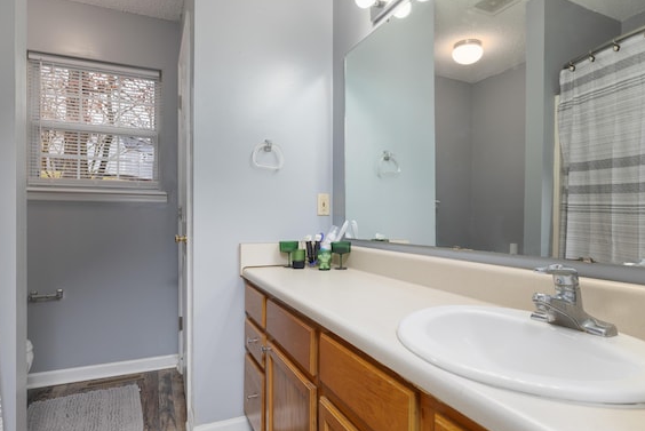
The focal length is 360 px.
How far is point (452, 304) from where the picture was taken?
97cm

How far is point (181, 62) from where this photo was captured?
230 centimetres

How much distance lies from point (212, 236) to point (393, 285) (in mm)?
895

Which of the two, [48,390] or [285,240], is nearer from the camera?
[285,240]

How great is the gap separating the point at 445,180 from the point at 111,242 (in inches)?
87.5

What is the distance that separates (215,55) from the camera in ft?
5.61

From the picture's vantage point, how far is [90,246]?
2425 mm

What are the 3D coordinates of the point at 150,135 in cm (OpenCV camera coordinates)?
(-122, -57, 262)

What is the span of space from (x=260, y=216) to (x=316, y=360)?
959 millimetres

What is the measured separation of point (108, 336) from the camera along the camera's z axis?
2454 millimetres

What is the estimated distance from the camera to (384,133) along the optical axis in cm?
163

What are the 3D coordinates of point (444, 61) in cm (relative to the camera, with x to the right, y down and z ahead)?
(45, -56, 129)

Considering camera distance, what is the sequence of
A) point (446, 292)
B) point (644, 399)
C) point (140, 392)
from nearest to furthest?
point (644, 399)
point (446, 292)
point (140, 392)

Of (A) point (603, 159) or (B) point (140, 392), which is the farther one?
(B) point (140, 392)

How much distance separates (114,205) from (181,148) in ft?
2.08

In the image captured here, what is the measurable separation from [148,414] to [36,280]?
1.12 m

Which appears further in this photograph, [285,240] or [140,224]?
[140,224]

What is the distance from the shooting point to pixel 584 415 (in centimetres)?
40

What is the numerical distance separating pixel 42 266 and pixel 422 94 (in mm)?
2457

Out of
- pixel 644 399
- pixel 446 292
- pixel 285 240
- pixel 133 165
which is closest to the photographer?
pixel 644 399

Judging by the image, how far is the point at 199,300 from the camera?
1670 millimetres

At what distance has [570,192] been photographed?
873 millimetres

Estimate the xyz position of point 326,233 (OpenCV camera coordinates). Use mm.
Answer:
(26, 100, 1929)
